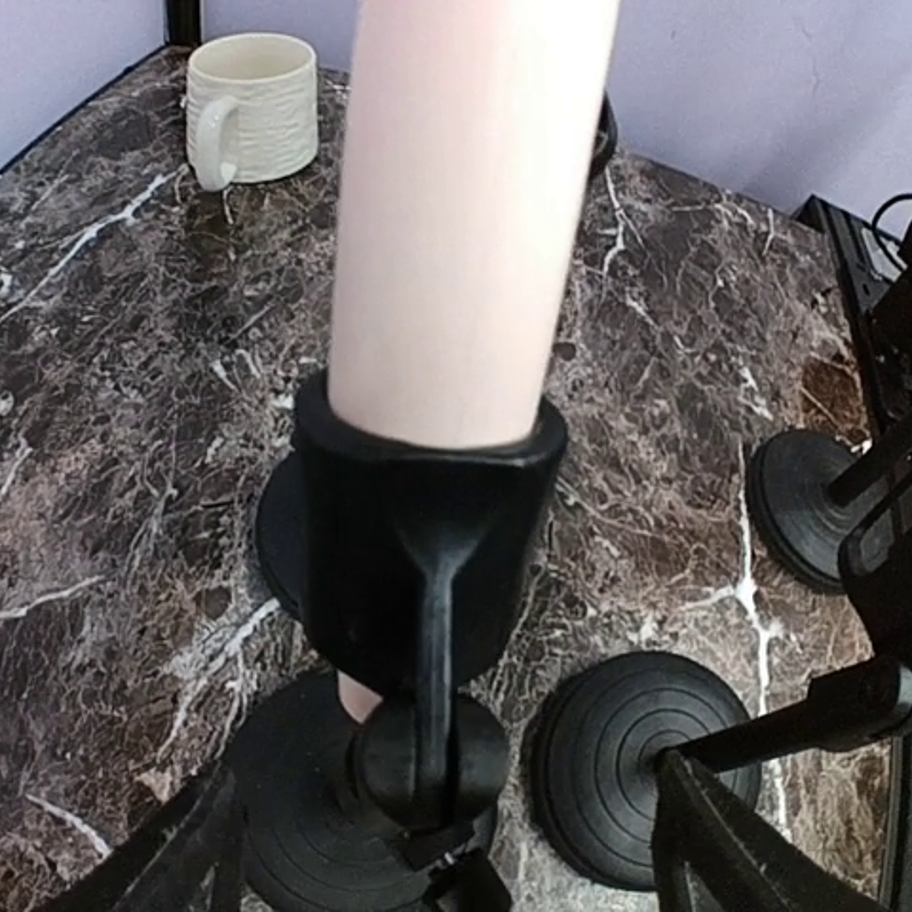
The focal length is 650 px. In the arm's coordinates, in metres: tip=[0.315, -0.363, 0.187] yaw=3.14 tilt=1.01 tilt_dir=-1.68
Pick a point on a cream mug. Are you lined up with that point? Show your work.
Cream mug: at (253, 114)
Going straight down, the gripper lands at: (450, 804)
Error right in the picture ≈ -0.108 m
Error up in the picture ≈ 0.401 m
Picture right, in the arm's axes = (cos(yaw), sin(yaw)) = (cos(3.14), sin(3.14)) = (-1.000, 0.002)
Picture up, in the arm's axes = (-sin(yaw), cos(yaw)) = (-0.002, -1.000)
Move = error right × picture right + error up × picture up = -0.108 × (-1.000, 0.002) + 0.401 × (-0.002, -1.000) = (0.107, -0.401) m
Target = tip + move = (0.315, -0.363) + (0.107, -0.401) = (0.422, -0.764) m
Distance to move = √(0.107² + (-0.401)²) = 0.415 m
Lined up (within 0.02 m)? 0.415 ≥ 0.02, so no
